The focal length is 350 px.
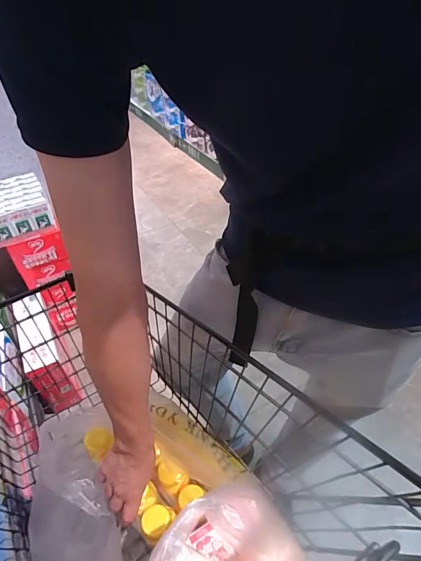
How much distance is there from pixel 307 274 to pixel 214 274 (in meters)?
0.19

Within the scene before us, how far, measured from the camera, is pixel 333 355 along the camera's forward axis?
1.536ft

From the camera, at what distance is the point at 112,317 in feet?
1.14

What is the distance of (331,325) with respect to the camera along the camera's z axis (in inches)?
17.38

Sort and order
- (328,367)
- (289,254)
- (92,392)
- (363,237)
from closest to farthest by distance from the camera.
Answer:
(363,237) → (289,254) → (328,367) → (92,392)

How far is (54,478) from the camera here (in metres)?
0.56

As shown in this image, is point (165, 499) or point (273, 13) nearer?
point (273, 13)

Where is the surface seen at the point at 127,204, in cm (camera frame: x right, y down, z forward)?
(-7.4, -6.8, 31.5)

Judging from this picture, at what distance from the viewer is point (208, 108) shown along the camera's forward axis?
0.32 meters

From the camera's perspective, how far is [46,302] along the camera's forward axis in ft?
4.36

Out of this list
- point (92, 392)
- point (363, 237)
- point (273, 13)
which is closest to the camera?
point (273, 13)

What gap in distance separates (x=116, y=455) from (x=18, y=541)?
11.56 inches

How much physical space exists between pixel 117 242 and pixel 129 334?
0.11 metres

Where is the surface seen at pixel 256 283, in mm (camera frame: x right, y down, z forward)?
(57, 5, 445)

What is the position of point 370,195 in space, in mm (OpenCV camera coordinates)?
(140, -74, 322)

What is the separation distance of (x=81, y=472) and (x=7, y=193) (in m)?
1.00

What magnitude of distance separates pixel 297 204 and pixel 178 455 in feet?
1.36

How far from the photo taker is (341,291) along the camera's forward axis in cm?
40.0

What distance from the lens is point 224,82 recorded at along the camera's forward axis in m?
0.31

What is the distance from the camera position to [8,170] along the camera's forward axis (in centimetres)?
129.9

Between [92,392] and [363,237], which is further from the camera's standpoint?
[92,392]

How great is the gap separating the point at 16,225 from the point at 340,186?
1.12 m

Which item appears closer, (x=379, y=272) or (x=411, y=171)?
(x=411, y=171)
